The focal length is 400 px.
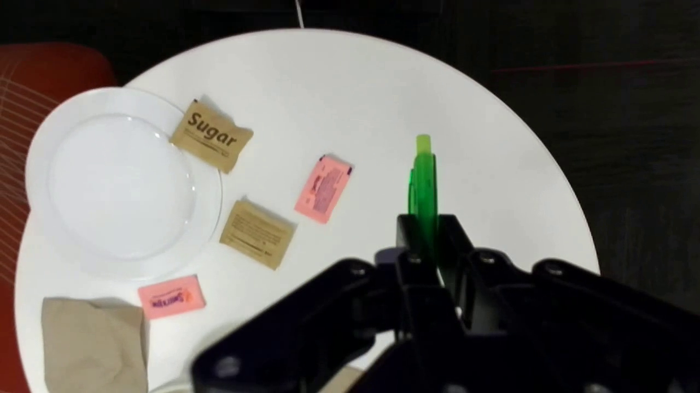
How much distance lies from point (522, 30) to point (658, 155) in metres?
0.525

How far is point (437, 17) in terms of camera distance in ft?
3.392

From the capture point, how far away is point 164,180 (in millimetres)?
384

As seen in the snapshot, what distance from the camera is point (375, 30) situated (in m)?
1.037

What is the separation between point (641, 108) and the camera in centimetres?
109.4

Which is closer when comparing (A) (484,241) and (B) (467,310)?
(B) (467,310)

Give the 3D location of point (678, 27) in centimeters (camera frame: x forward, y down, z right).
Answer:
(105.4, -44.8, 85.3)

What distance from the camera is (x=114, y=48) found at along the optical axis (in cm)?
104.2

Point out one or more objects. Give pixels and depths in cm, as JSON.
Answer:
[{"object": "table", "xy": [350, 88], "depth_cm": 37.4}, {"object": "pen", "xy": [425, 183], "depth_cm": 16.8}]

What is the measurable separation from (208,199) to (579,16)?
108.8cm

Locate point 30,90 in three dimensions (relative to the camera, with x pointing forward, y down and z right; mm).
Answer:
(635, -170, -510)

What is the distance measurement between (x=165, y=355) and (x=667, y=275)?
1.362 metres

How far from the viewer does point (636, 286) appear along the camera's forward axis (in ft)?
3.912

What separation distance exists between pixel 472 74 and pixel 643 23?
0.461 metres

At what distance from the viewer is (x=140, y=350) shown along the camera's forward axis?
414 millimetres

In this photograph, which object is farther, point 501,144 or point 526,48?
point 526,48

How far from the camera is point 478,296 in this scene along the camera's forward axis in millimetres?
118
